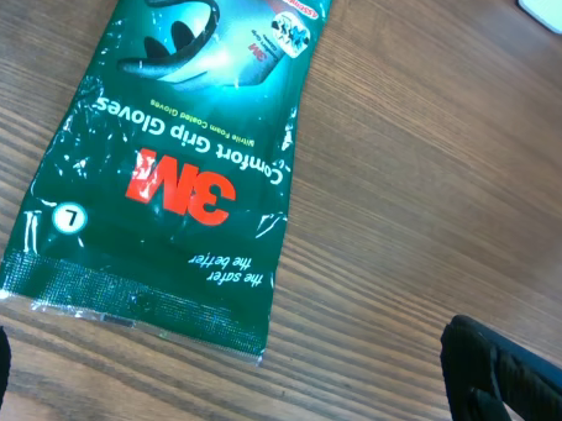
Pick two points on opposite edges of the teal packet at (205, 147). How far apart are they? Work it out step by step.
Real size ~ 13.3 cm
Endpoints: (66, 114), (292, 168)
Size in pixels = sqrt((292 - 66)**2 + (168 - 114)**2) = 232 px
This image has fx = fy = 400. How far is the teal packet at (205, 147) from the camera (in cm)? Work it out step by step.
Distance from the camera = focal length * real size / size in pixels = 400 * 13.3 / 232 = 22.9 cm
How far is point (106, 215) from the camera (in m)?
0.204
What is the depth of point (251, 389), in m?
0.225
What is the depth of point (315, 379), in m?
0.241
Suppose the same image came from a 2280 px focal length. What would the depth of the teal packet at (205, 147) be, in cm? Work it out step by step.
Distance from the camera = focal length * real size / size in pixels = 2280 * 13.3 / 232 = 130.7 cm
